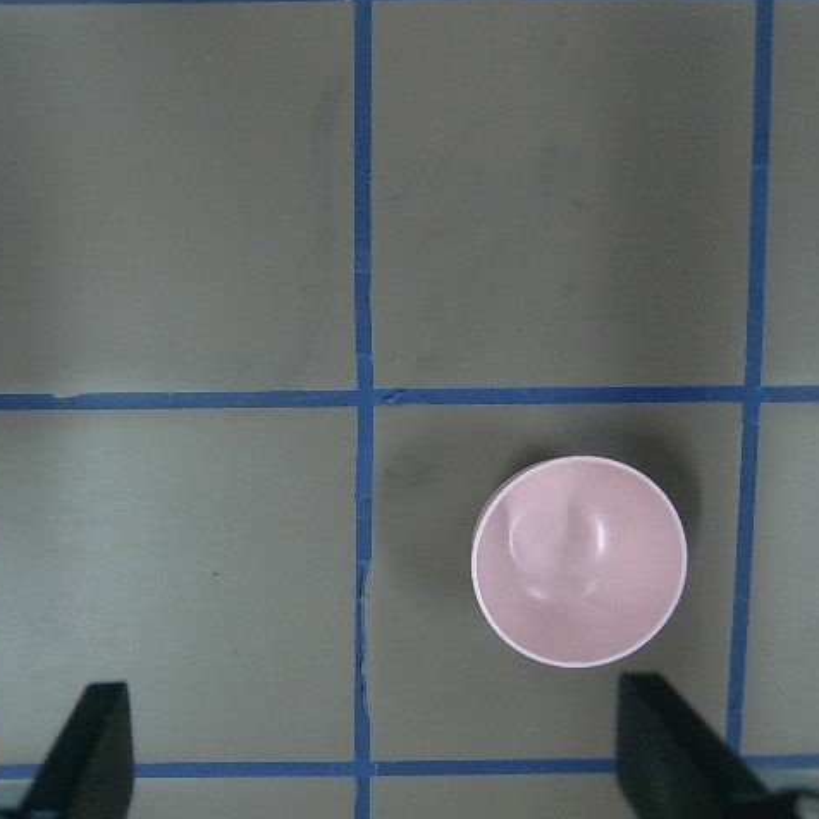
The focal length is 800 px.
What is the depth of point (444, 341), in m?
0.480
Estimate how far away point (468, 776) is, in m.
0.509
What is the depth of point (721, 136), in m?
0.467
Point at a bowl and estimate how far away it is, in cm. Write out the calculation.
Location: (578, 553)
Opposite edges: (472, 561), (685, 561)
Apparent span = 685 - 472 = 213 px
True span: about 11.8 cm
Depth = focal length * true span / apparent span = 800 * 11.8 / 213 = 44.3 cm
